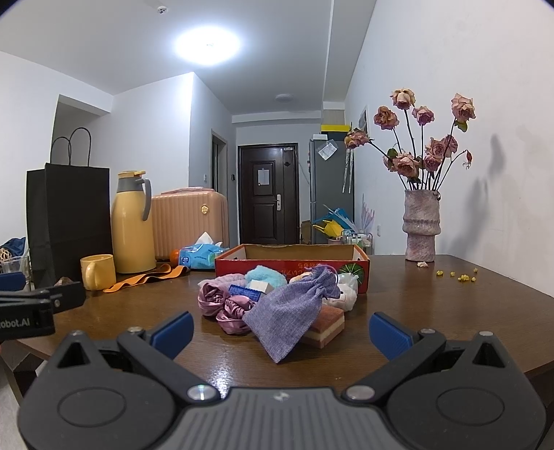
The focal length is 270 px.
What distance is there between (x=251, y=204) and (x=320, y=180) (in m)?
2.090

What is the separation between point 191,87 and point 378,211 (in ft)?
8.696

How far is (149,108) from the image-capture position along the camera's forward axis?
9.962ft

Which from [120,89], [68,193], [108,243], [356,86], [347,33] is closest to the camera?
[68,193]

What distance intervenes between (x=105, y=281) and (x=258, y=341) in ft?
1.497

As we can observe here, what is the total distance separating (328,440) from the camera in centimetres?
3.8

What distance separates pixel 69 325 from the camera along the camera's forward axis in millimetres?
345

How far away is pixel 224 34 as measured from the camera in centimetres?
221.7

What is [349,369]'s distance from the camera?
0.867 feet

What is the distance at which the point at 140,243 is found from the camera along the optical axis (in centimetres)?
73.1

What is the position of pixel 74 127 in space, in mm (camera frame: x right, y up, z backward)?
(-3182, 1637, -3169)

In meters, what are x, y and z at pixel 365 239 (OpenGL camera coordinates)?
(0.786, -0.123, -2.306)

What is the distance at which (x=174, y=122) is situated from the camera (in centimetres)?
301.1

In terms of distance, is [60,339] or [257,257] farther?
[257,257]

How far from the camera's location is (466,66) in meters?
0.657

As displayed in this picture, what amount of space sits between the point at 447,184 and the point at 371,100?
1.519 metres

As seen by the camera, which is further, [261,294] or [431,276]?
[431,276]

